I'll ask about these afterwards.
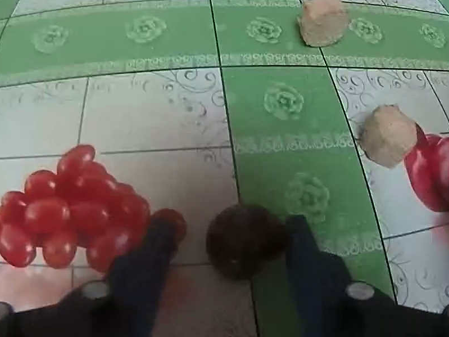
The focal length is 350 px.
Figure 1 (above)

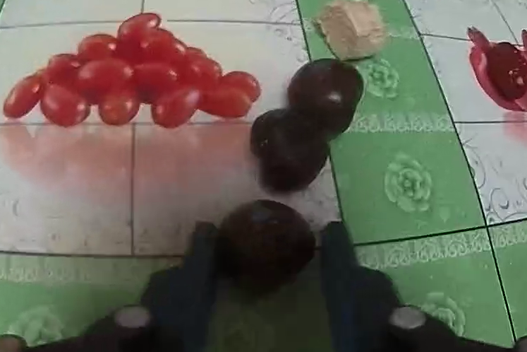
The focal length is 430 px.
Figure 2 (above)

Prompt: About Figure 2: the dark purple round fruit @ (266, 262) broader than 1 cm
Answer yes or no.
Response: Yes.

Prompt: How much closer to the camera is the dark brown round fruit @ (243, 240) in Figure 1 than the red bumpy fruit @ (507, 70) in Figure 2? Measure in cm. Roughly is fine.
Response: 7 cm.

